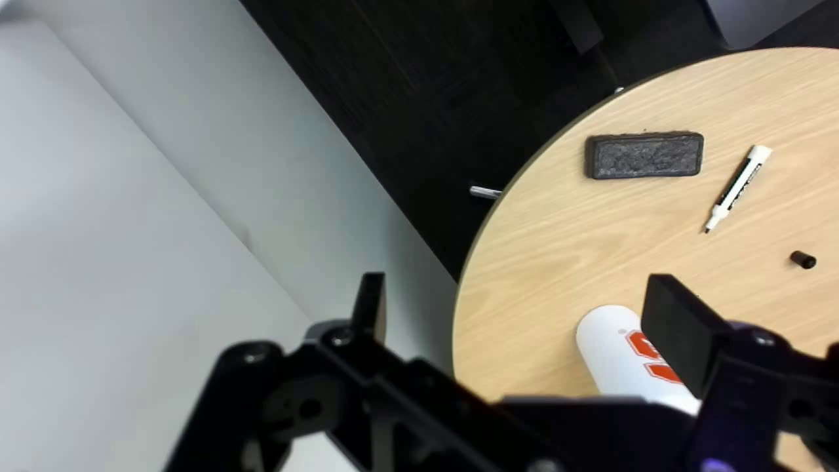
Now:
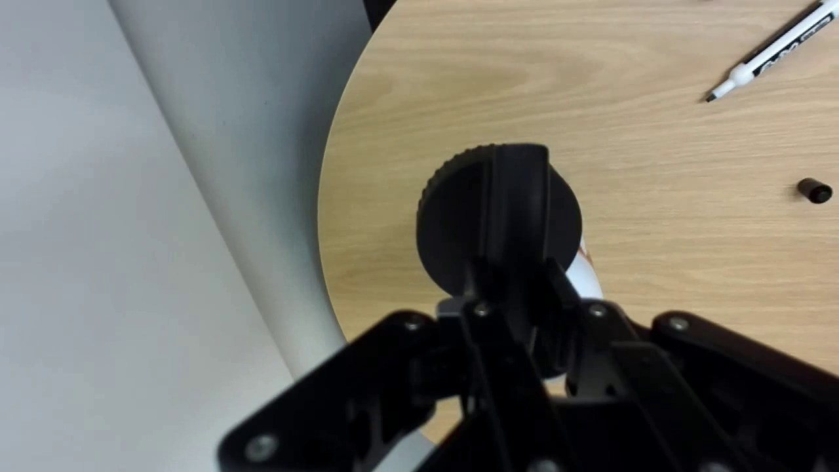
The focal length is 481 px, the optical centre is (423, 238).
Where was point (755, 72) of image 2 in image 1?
[729, 208]
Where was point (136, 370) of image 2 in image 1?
out of view
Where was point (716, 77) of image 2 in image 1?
[703, 215]
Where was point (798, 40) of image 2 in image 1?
[747, 183]
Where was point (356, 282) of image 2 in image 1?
hidden
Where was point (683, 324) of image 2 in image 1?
on the gripper
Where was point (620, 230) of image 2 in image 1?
hidden
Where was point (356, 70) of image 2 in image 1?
[462, 293]
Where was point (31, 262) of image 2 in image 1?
out of view
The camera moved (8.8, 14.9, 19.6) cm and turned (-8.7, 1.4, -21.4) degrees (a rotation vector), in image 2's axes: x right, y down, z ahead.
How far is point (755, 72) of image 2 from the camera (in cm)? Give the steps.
Match in image 1: (729, 208)
Lens distortion: small
With the camera's turn undone = (729, 208) rotated by (8.7, -1.4, 21.4) degrees = (717, 248)
Parallax in y = 248 − 72 = 176 px
Pixels from centre = 248 − 238 = 10 px
Depth = (focal length × move down − pixels from centre × move ahead) ÷ parallax = (481 × 14.9 − 10 × 19.6) ÷ 176 = (7166.9 − 196) ÷ 176 = 6970.9 ÷ 176 = 39.6 cm
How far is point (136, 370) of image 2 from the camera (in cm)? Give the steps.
Match in image 1: out of view, so can't triangulate
Estimated depth ≈ 33.7 cm
